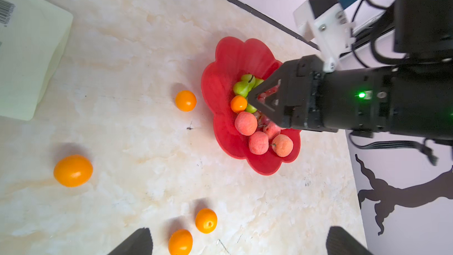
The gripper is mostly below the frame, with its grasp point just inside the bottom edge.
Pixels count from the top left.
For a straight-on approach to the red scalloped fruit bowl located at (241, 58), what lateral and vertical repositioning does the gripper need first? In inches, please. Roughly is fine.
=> 0 inches right, 2 inches up
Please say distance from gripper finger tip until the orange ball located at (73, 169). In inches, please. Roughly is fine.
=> 8 inches
